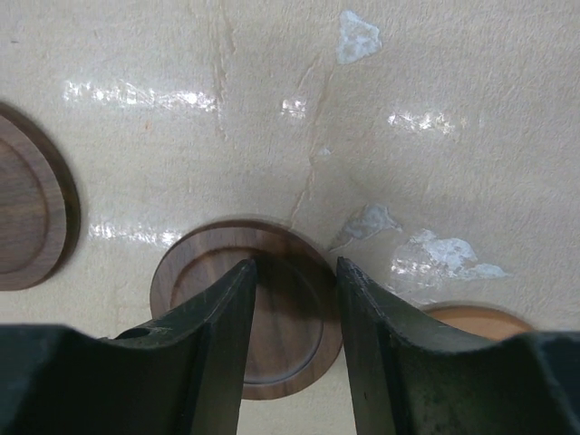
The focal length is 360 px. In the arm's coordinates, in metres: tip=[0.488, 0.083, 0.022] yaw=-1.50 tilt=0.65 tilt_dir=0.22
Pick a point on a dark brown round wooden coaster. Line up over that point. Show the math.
Dark brown round wooden coaster: pixel (39, 199)
Spot straight below the gripper: (294, 265)
Gap right in the picture ~ -0.111 m
Gap up in the picture ~ 0.027 m
Picture right, in the arm's axes = (cos(yaw), sin(yaw)) = (cos(-1.50), sin(-1.50)) = (0.071, -0.997)
Picture up, in the arm's axes = (-sin(yaw), cos(yaw)) = (0.997, 0.071)
Move = gap right * picture right + gap up * picture up = -0.111 * (0.071, -0.997) + 0.027 * (0.997, 0.071) = (0.019, 0.113) m
New position = tip + move = (0.488, 0.083) + (0.019, 0.113) = (0.507, 0.196) m
Length of the move = sqrt(0.019**2 + 0.113**2) = 0.115 m
Lined up to begin with (within 0.02 m)? 0.115 >= 0.02, so no
